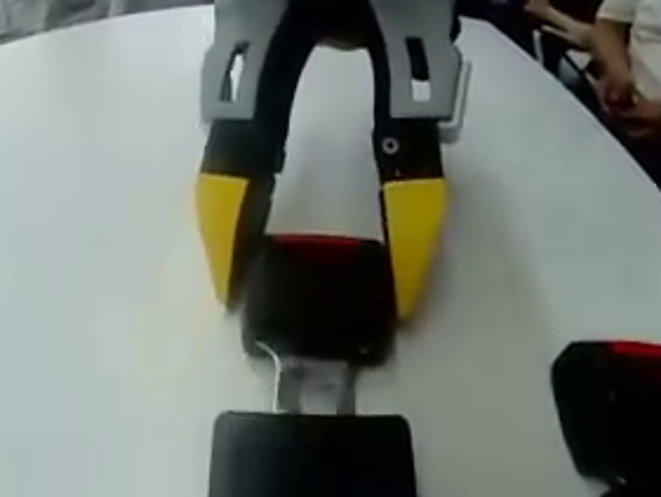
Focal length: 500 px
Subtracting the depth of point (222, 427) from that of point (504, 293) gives 9.3 centimetres.
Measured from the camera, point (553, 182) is 28.5 centimetres away.
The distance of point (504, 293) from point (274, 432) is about 13.1 centimetres.
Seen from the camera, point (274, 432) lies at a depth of 10.9 centimetres.
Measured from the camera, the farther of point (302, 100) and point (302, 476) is point (302, 100).
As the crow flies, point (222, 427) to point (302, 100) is 27.6 centimetres.
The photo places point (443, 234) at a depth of 23.1 centimetres.
